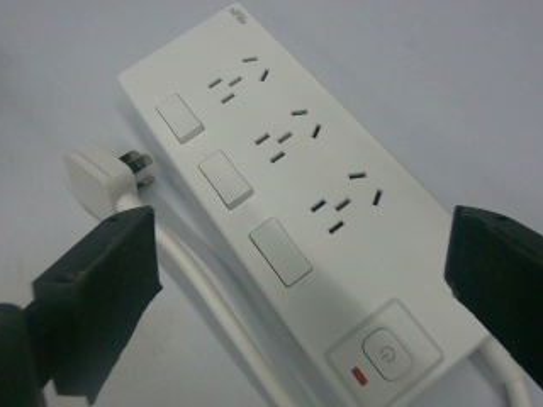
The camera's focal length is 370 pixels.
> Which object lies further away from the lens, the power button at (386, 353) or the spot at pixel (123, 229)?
The power button at (386, 353).
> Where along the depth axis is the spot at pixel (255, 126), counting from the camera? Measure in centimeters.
18.5 cm.
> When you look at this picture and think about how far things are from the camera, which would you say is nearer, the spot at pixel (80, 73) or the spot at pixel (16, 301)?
The spot at pixel (16, 301).
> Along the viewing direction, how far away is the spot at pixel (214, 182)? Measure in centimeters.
17.6 cm.
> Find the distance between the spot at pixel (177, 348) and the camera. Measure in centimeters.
17.6 cm.
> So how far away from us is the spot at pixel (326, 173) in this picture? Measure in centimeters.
17.2 cm.
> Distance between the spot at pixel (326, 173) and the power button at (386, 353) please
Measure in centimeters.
8.0 cm.
